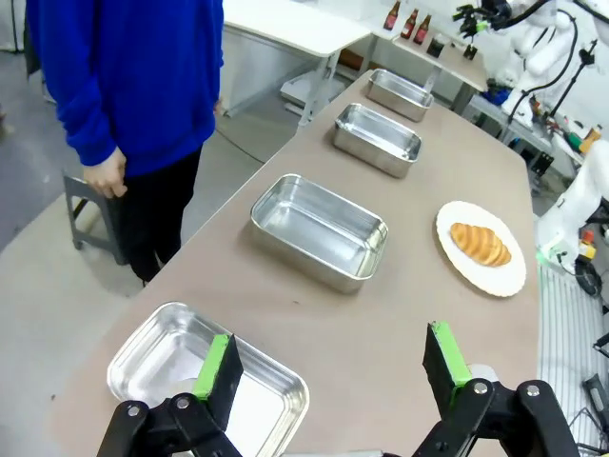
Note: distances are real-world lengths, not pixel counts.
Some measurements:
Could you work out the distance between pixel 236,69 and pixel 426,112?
approximately 151.5 centimeters
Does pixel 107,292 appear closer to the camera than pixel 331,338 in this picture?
nope
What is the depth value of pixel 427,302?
approximately 50.0 centimeters
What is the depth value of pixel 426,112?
approximately 92.7 centimeters
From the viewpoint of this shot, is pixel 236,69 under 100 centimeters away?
nope
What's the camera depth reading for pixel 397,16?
approximately 209.5 centimeters
